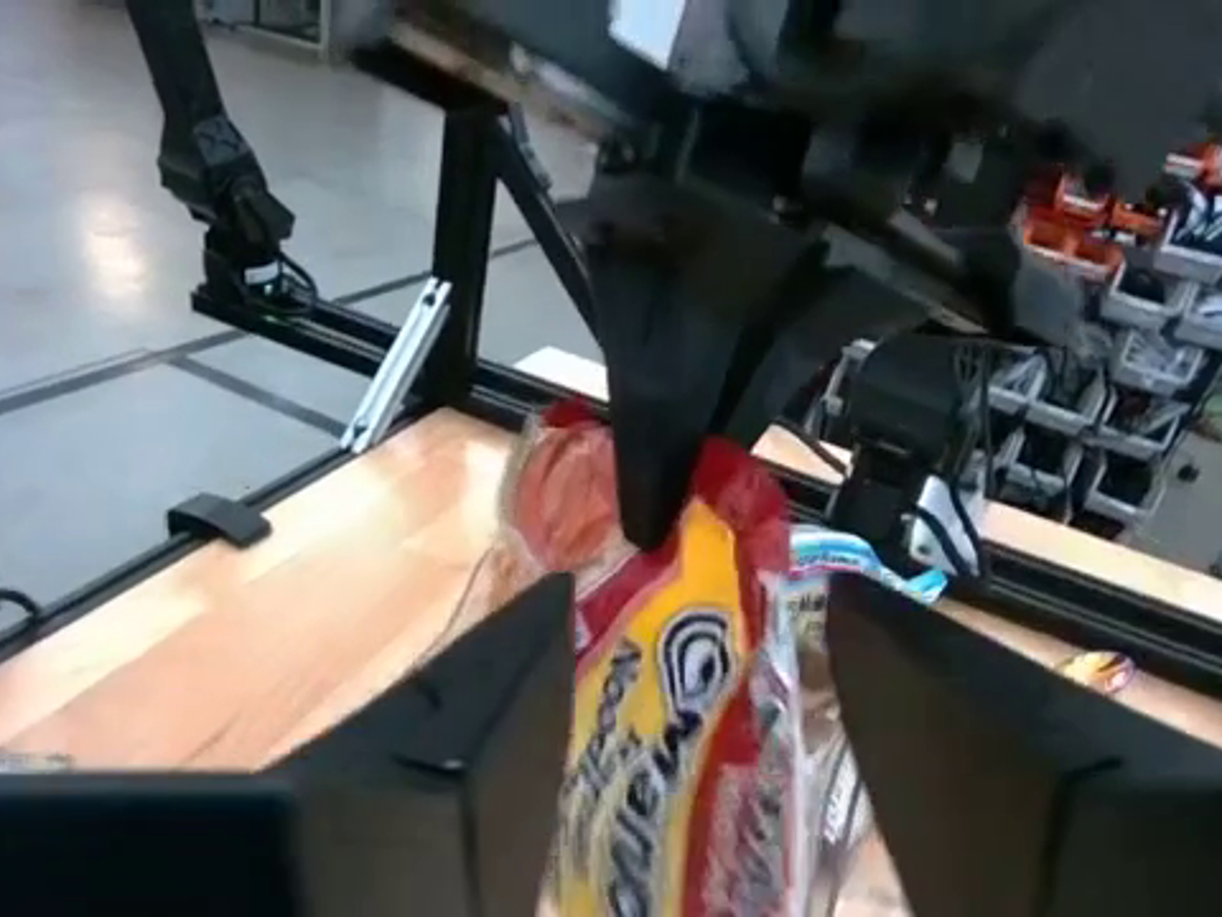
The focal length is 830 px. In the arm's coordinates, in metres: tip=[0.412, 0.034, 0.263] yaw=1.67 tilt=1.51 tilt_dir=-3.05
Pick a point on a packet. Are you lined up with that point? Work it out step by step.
Packet: at (681, 689)
Going straight down, the gripper lands at: (629, 836)
Offset right in the picture ≈ 0.005 m
Offset up in the picture ≈ 0.017 m
Picture right, in the arm's axes = (cos(yaw), sin(yaw)) = (cos(1.67), sin(1.67)) = (-0.099, 0.995)
Picture up, in the arm's axes = (-sin(yaw), cos(yaw)) = (-0.995, -0.099)
Move = offset right · picture right + offset up · picture up = 0.005 · (-0.099, 0.995) + 0.017 · (-0.995, -0.099) = (-0.017, 0.003) m
New position = tip + move = (0.412, 0.034) + (-0.017, 0.003) = (0.395, 0.037) m
Length of the move = √((-0.017)² + 0.003²) = 0.017 m
Lined up (within 0.02 m)? 0.017 < 0.02, so yes
